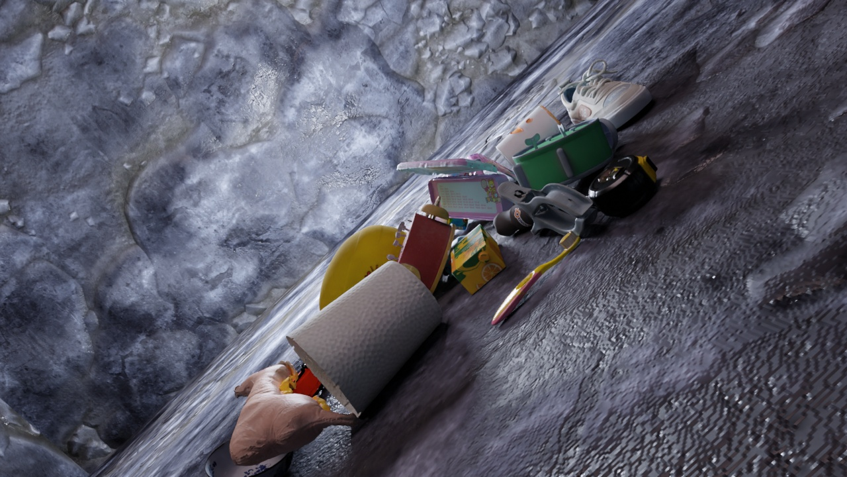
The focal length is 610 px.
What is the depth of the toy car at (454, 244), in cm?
96.8
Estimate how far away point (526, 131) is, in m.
1.017
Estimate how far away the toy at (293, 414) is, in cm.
81.7
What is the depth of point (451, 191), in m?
0.967
